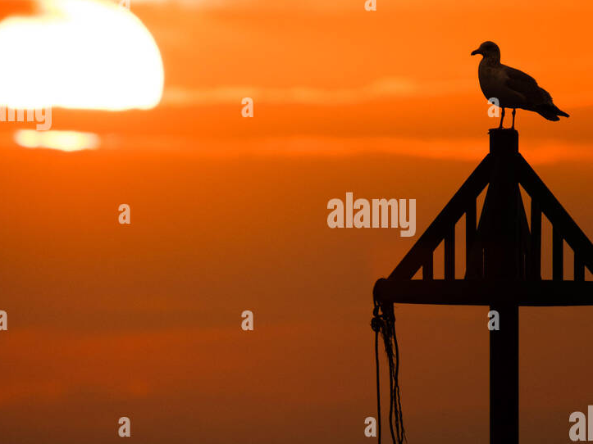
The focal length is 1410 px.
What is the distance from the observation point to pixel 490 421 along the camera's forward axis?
13529 millimetres

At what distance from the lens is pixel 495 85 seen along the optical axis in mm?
14789

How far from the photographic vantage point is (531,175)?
45.6 feet

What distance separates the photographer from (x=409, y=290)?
530 inches

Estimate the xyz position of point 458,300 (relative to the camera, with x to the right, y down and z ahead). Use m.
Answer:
(1.53, 0.74, 13.32)

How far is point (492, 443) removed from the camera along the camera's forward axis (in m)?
13.6

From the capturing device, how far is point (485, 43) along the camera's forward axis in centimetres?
1537

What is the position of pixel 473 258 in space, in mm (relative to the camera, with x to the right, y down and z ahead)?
(1703, 350, 13534)

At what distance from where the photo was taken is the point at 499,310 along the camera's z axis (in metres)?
13.3

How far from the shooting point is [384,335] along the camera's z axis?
13.8m

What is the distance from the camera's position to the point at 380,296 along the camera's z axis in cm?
1360
